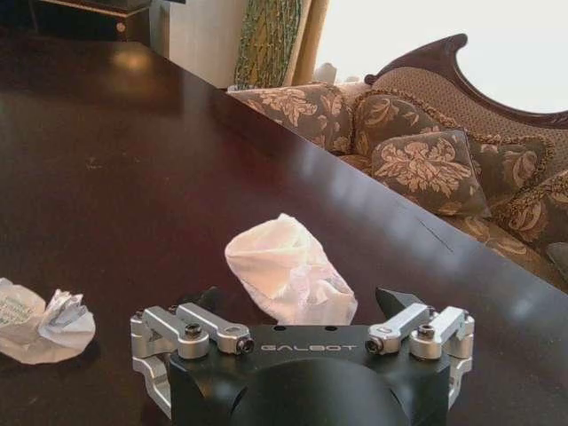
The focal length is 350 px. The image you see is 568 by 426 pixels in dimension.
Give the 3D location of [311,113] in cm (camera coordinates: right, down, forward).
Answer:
(12.4, -38.5, 132.1)

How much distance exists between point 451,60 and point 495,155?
1.557 feet

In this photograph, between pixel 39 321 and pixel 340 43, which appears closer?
pixel 39 321

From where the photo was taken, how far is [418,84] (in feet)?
4.62

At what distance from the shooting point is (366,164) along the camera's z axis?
1.36 meters

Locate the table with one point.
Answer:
[134,133]

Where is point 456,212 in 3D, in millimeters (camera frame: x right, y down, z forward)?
(544, -4, 1057)

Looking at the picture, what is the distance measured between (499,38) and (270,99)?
90.9 cm

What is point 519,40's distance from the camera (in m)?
1.28

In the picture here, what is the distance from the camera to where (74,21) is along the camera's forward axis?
187.4 cm

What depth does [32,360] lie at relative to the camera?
162mm

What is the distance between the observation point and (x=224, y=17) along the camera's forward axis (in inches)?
95.69

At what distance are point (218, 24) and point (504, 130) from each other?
79.79 inches

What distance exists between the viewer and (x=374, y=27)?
6.960ft

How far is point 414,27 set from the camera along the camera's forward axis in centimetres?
194.6

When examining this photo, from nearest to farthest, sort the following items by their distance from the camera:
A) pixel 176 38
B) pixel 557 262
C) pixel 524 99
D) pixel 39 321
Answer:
pixel 39 321, pixel 557 262, pixel 524 99, pixel 176 38

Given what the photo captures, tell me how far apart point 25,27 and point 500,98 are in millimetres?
2391
